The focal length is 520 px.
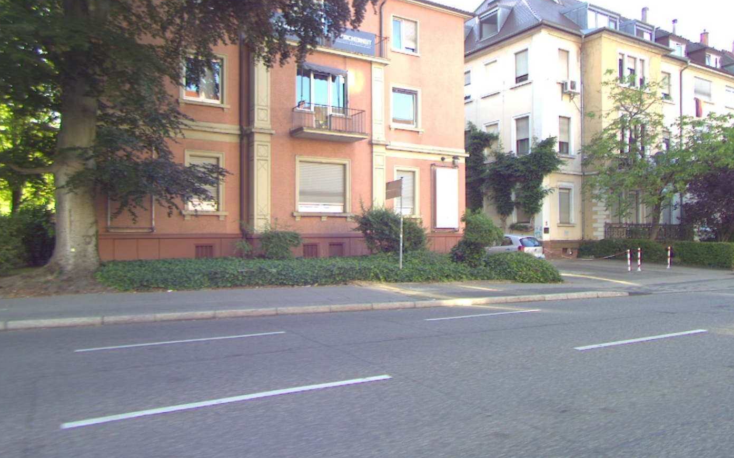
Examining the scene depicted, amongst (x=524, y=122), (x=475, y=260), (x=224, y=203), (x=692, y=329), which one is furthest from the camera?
(x=524, y=122)

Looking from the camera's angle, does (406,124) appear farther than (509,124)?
No

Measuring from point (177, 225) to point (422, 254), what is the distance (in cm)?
832

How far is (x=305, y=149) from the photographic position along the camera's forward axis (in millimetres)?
19399

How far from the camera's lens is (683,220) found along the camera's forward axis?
96.3 ft

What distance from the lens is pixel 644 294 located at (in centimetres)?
1287

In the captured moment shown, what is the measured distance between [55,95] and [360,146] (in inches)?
429

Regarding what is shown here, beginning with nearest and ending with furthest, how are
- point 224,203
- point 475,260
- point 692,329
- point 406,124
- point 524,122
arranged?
point 692,329, point 475,260, point 224,203, point 406,124, point 524,122

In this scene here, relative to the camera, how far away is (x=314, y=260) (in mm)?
15184

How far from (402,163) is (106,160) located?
1291 centimetres

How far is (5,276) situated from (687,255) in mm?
25966

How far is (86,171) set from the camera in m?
11.8

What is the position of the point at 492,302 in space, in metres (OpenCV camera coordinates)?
(2.72, 1.54, 11.44)

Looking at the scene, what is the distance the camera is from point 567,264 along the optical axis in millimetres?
21693

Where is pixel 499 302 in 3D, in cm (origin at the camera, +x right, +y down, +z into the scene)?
(285, 153, 1133)

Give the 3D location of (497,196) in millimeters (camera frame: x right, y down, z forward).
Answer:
(7291, -1738, 29285)

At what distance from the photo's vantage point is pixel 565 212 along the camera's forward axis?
94.6ft

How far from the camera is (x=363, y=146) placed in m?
20.8

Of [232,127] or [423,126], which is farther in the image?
[423,126]

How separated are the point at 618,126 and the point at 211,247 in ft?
66.0

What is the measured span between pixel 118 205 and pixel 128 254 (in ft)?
7.38

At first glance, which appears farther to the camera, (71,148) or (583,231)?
(583,231)

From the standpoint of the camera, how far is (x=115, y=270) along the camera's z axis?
41.7ft
